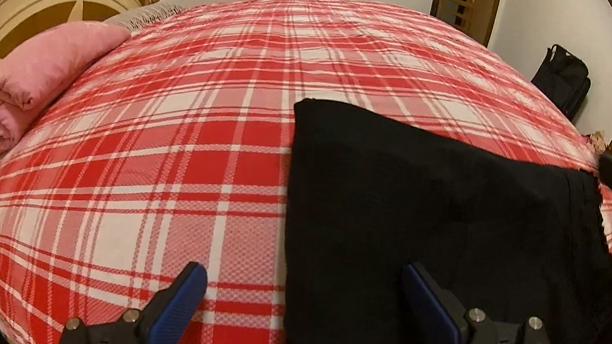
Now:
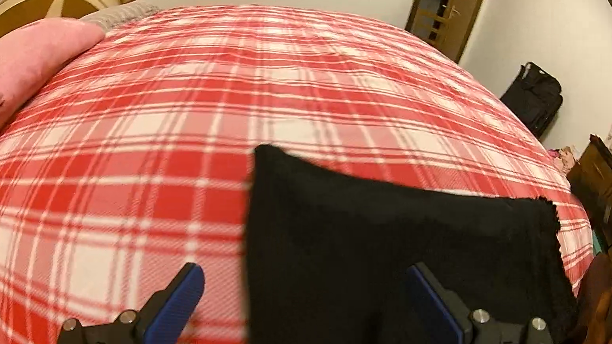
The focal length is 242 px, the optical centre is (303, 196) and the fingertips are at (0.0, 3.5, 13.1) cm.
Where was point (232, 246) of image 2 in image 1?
[266, 206]
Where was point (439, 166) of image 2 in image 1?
[475, 134]
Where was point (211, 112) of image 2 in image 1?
[243, 87]
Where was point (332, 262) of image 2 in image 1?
[373, 222]
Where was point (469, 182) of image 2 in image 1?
[505, 150]
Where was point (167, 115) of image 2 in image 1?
[198, 93]
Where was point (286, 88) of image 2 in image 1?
[317, 66]
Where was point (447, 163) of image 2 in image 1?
[482, 132]
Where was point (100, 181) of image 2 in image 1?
[131, 154]
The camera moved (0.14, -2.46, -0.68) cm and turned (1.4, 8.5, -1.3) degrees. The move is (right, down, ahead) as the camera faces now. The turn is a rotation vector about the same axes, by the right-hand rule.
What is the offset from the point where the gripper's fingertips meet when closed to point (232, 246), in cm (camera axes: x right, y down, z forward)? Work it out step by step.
Match in image 1: (266, 206)
Lens distortion: small
With the camera's turn undone = (266, 206) rotated by (-1.4, -8.5, 1.3) degrees = (228, 211)
Parallax in y = 211 - 246 = -35 px
Pixels from centre = 211 - 196 = 15 px
Depth = (focal length * move down - pixels from centre * move ahead) / parallax = (242 * (-2.46) - 15 * (-0.68)) / (-35) = (-595.32 - (-10.2)) / (-35) = -585.12 / (-35) = 16.7 cm
Right of the camera: about -5.1 cm
Down from the camera: about 3.6 cm
From the fingertips = (right, down, depth) - fingertips = (-5.1, 3.6, 16.7) - (0.0, 3.5, 13.1) = (-5.1, 0.1, 3.6) cm
Between the fingers? no
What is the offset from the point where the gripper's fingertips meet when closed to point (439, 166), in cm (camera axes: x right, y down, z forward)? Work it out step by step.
Match in image 1: (475, 134)
Lens distortion: too large to triangulate
Depth by eye: about 24.7 cm
Right of the camera: about 15.7 cm
Down from the camera: about -3.4 cm
From the fingertips = (right, down, depth) - fingertips = (15.7, -3.4, 24.7) - (0.0, 3.5, 13.1) = (15.7, -6.9, 11.6) cm
Between the fingers? no
